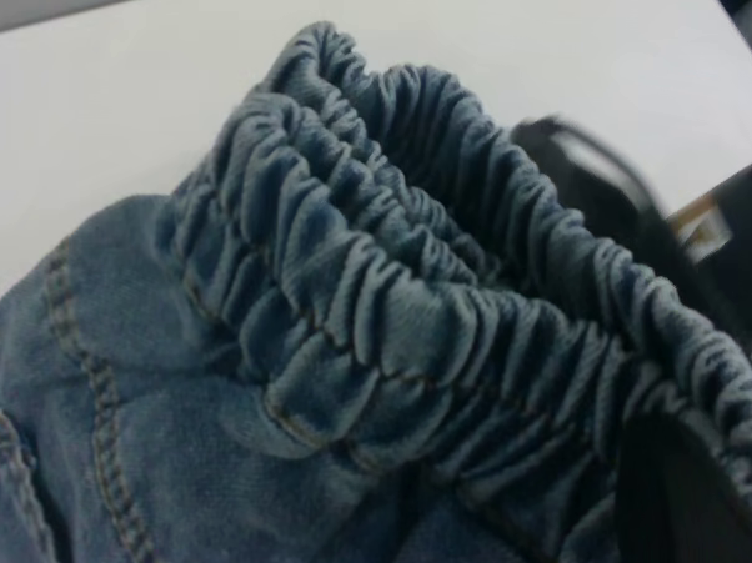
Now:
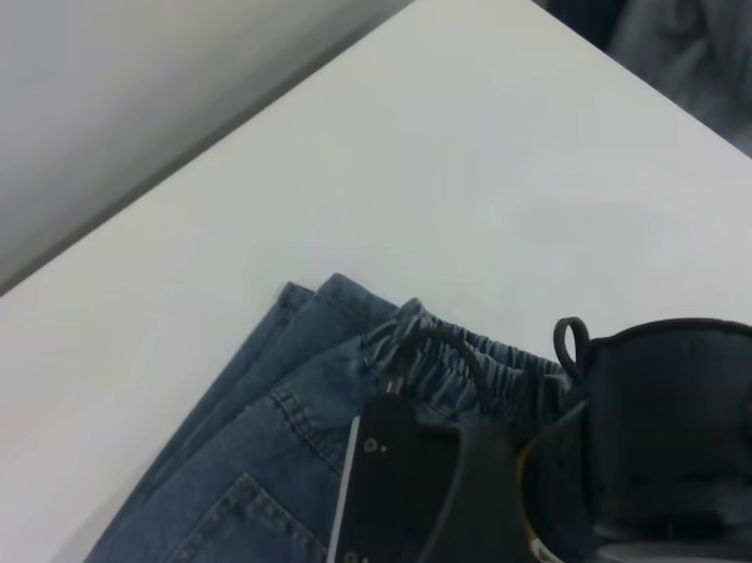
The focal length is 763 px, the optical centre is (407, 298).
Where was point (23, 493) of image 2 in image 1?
[19, 236]
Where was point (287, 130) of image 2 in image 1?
out of view
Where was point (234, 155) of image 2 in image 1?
out of view
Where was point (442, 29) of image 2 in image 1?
out of view
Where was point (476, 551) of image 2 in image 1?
on the gripper
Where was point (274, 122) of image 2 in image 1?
out of view
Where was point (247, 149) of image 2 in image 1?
out of view
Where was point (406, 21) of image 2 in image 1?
out of view
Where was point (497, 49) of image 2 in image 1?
out of view
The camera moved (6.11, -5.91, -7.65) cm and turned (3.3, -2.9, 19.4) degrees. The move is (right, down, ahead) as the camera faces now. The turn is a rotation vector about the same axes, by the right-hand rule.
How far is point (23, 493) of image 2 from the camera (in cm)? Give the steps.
Same point in image 1: (19, 236)
Lens distortion: small
Without the rotation = (19, 236) rotated by (-3.3, 2.9, -19.4) degrees = (74, 403)
Disparity in y = 403 − 493 = -90 px
Pixels from centre = 403 − 298 = 105 px
Depth = (focal length × move down − pixels from centre × move ahead) / disparity = (763 × (-5.91) − 105 × (-7.65)) / (-90) = (-4509.33 − (-803.25)) / (-90) = -3706.08 / (-90) = 41.2 cm
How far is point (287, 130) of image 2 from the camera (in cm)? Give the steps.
Same point in image 1: out of view, so can't triangulate
Depth ≈ 60.2 cm
